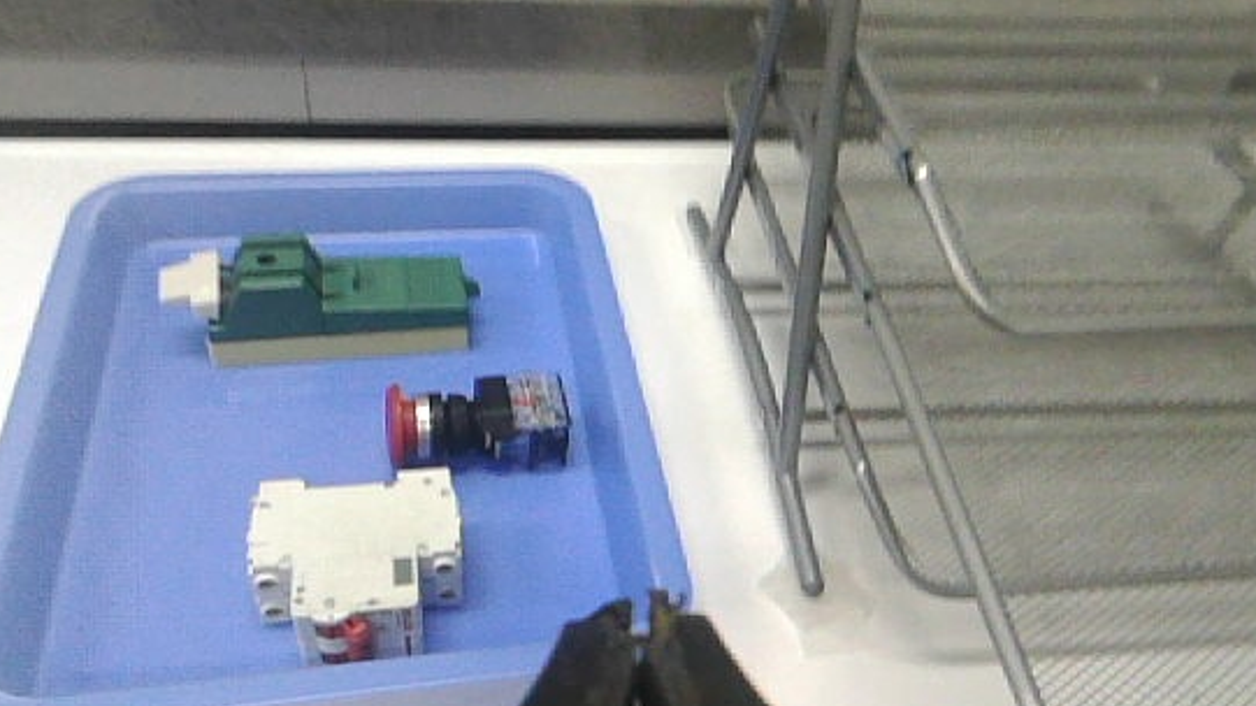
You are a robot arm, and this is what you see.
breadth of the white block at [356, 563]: 7.6 centimetres
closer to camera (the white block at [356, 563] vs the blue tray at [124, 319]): the white block
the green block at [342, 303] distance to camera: 51.9 centimetres
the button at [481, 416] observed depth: 47.9 centimetres
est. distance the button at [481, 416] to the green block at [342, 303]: 9.5 centimetres
